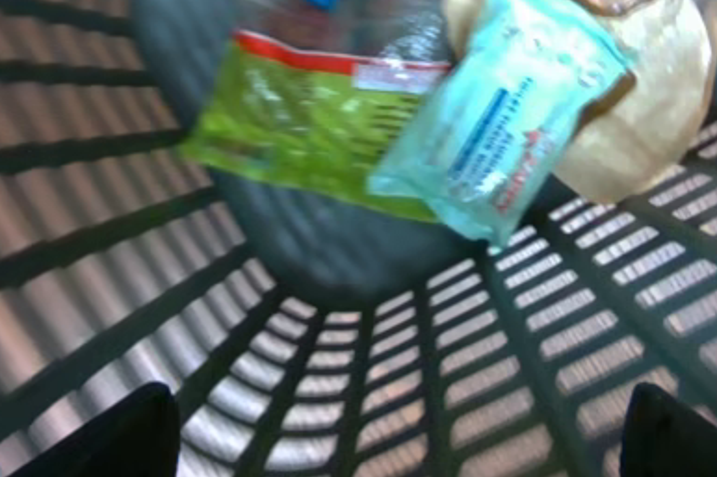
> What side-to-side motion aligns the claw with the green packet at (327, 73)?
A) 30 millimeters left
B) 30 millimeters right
A
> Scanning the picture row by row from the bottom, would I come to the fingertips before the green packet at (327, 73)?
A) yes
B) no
A
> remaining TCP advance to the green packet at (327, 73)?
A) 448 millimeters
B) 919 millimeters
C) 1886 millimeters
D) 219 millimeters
D
